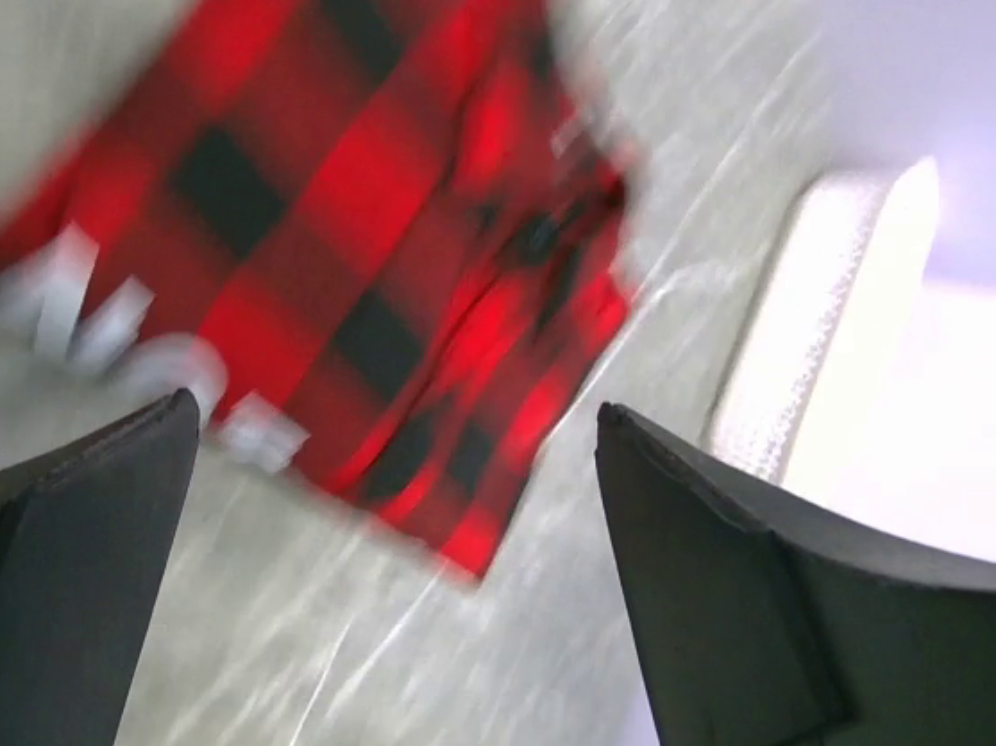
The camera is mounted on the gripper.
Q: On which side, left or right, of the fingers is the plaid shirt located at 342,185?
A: Left.
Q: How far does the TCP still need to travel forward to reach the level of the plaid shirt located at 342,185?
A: 9.7 centimetres.
